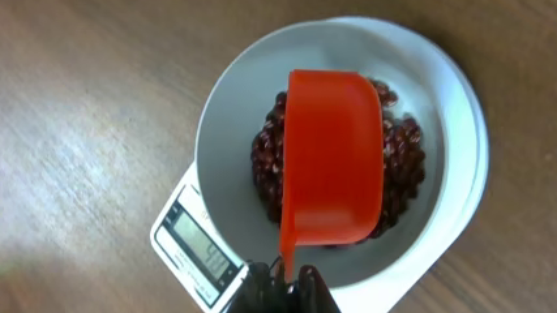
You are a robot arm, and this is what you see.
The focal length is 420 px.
Between the point at <311, 261> and the point at <200, 34>, the lens is nearest to the point at <311, 261>.
Straight-line distance, the point at <325, 39> to the point at <311, 261>: 109 mm.
Comparing the point at <257, 174> and the point at <91, 206>, the smaller distance from the camera belongs to the point at <257, 174>.
The depth of the point at <543, 129> is 223 mm.
distance from the point at <200, 34> to the point at <91, 206> is roughly 172 mm
A straight line from the point at <381, 69> to the point at <543, 129> would be 97 mm long.
From the lens, the point at <381, 69> is about 210 mm away.
In camera coordinates, the point at <325, 39> has a depth of 201 mm.
